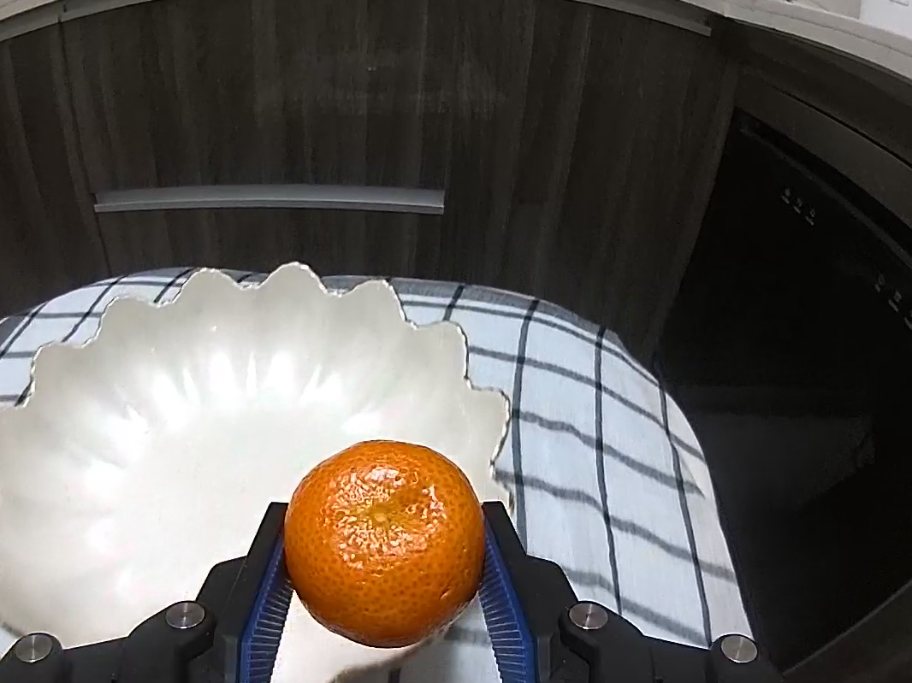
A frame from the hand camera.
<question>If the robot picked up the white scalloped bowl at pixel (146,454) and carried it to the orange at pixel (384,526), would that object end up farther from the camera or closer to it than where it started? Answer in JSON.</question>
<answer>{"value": "closer"}</answer>
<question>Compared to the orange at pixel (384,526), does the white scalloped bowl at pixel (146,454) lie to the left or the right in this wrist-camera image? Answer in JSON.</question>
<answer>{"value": "left"}</answer>
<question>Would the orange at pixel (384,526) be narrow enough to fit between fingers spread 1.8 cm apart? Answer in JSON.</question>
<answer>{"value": false}</answer>
